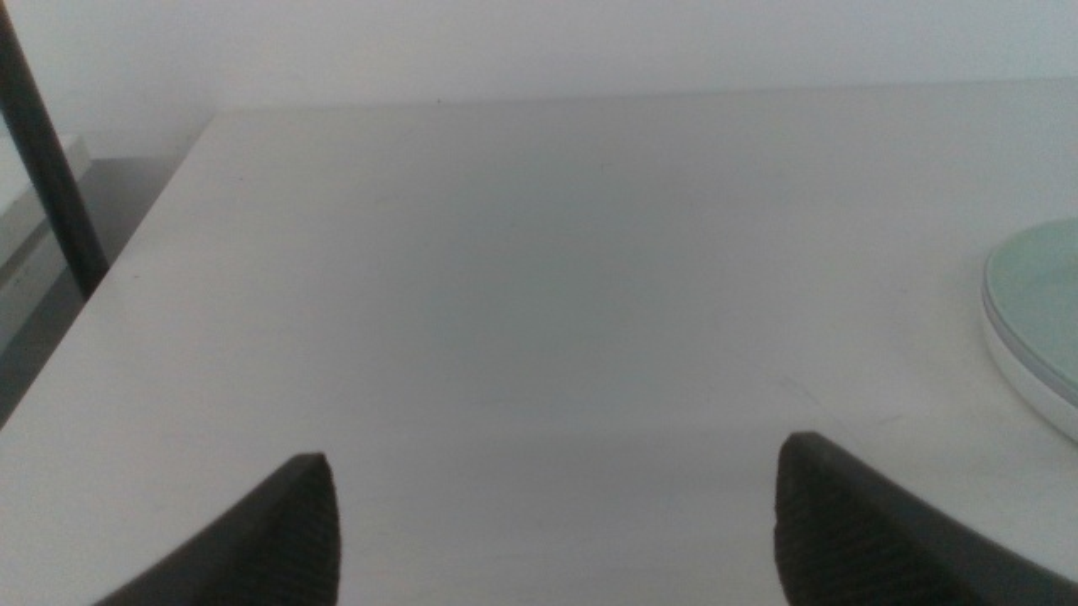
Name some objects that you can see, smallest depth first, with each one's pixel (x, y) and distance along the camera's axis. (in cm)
1. black metal pole: [29, 125], 37.8 cm
2. pale green round plate: [1029, 293], 37.9 cm

